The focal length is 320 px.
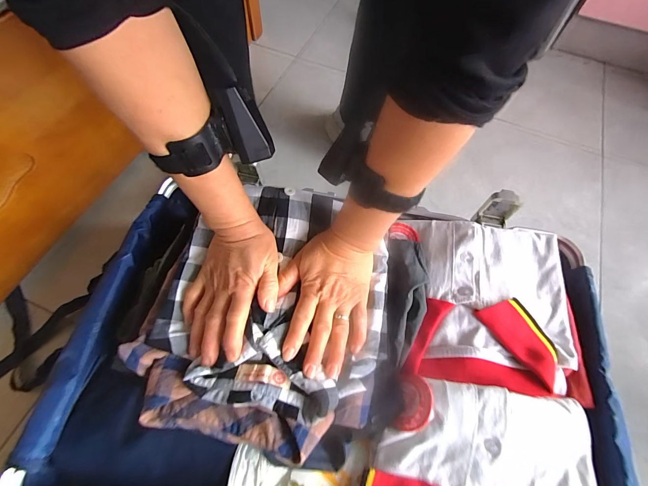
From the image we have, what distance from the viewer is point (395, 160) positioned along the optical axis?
25.3 cm

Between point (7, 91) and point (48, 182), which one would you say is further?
point (48, 182)

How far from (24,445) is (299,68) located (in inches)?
33.84

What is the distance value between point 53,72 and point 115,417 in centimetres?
49.8

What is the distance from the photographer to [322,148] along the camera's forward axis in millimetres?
702

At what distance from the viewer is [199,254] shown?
373 millimetres

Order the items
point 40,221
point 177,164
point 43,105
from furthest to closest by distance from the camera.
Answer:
point 40,221, point 43,105, point 177,164

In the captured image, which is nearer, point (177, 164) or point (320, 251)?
point (177, 164)

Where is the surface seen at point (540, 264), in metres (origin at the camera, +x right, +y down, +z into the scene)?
(0.266, 0.027, 0.387)

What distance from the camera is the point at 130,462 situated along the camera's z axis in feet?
1.10

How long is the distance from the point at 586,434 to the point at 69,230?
806mm

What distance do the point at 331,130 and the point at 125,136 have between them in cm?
42.2

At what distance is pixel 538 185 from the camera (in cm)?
69.8

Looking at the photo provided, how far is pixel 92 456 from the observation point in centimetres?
33.3

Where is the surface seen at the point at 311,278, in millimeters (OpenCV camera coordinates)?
(-13, 38, 337)

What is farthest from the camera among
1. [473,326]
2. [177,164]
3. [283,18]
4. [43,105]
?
[283,18]

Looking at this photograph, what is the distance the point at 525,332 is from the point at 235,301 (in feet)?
1.04

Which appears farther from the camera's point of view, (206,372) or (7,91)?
(7,91)

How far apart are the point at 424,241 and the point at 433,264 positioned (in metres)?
0.04

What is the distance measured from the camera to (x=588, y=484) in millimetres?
305

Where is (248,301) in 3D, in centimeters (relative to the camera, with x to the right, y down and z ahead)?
(-7.8, 6.0, 32.5)

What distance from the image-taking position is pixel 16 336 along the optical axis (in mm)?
515

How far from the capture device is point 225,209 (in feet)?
1.06
